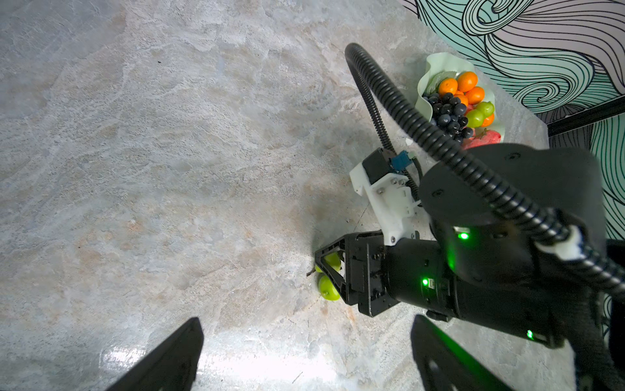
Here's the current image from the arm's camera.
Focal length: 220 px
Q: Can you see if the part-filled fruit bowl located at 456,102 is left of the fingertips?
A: Nope
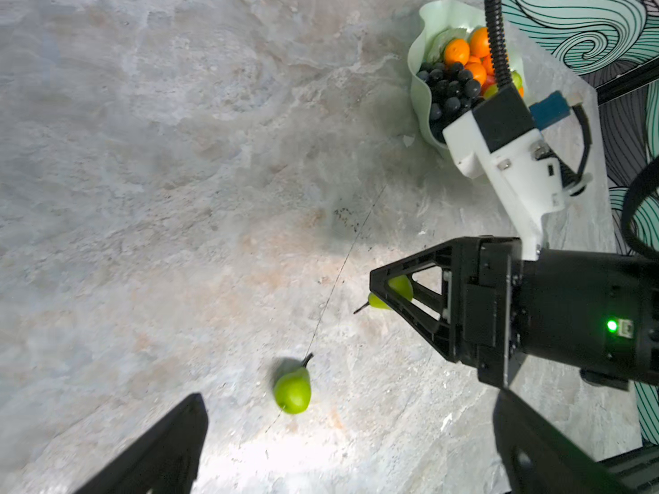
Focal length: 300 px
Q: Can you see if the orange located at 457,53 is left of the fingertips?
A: Nope
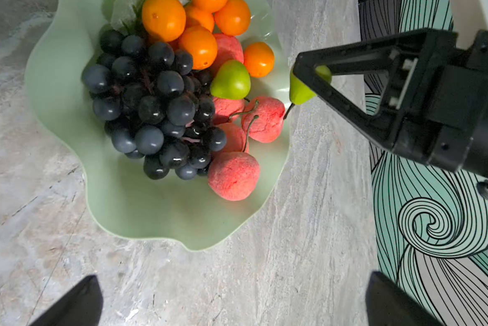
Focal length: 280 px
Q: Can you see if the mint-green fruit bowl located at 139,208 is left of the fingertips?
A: Yep
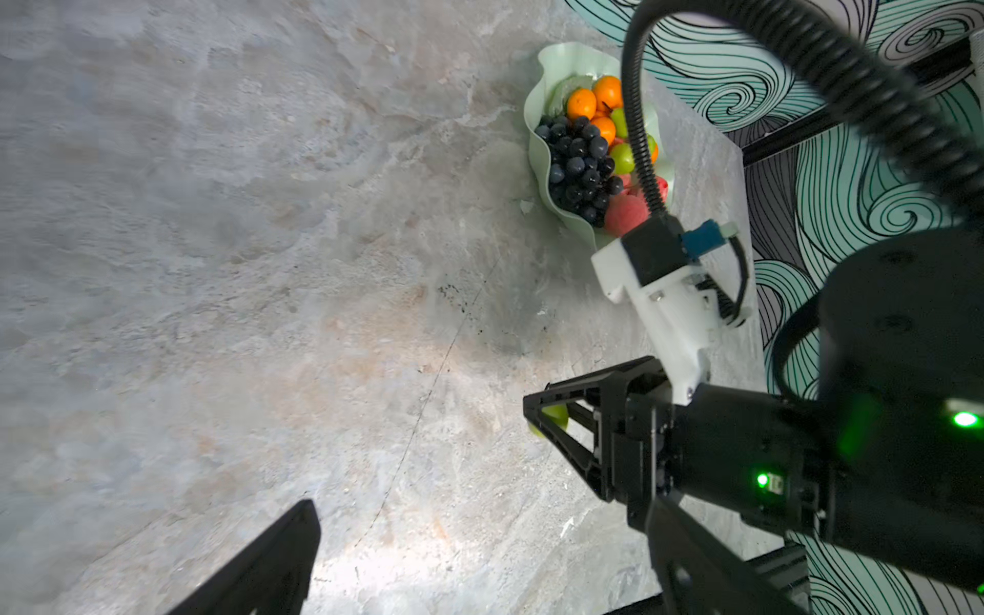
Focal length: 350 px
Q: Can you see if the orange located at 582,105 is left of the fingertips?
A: Nope
